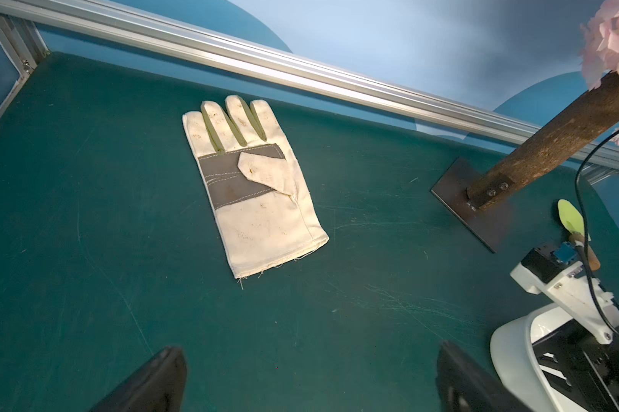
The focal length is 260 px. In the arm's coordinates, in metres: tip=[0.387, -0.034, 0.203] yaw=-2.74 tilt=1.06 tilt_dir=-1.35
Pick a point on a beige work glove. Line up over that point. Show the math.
Beige work glove: pixel (254, 188)
Going straight down, the gripper lands at: (252, 363)
Offset right in the image ≈ -0.019 m
Offset up in the image ≈ 0.182 m
Image right, in the arm's axes = (cos(yaw), sin(yaw)) = (cos(-2.74), sin(-2.74)) = (-0.920, -0.391)
Image up, in the arm's axes = (-sin(yaw), cos(yaw)) = (0.391, -0.920)
Move = offset right × image right + offset up × image up = -0.019 × (-0.920, -0.391) + 0.182 × (0.391, -0.920) = (0.089, -0.160) m
Target = tip + move = (0.387, -0.034) + (0.089, -0.160) = (0.476, -0.194) m
Distance to move = √(0.089² + (-0.160)²) = 0.183 m
Lined up already (within 0.02 m)? 0.183 ≥ 0.02, so no
